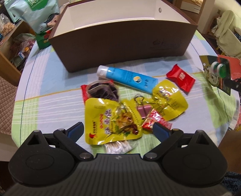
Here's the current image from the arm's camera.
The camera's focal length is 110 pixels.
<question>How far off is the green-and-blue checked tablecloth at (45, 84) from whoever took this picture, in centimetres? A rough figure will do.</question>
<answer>around 27 centimetres</answer>
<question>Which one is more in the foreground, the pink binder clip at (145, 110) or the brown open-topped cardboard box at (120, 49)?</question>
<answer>the pink binder clip</answer>
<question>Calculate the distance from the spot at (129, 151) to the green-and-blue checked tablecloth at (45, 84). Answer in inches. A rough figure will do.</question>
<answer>around 11 inches</answer>
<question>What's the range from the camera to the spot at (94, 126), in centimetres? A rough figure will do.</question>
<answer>around 19 centimetres</answer>
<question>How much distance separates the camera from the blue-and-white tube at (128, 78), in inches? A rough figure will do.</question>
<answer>around 9 inches</answer>
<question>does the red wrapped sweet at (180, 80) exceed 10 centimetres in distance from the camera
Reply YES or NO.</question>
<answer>YES</answer>
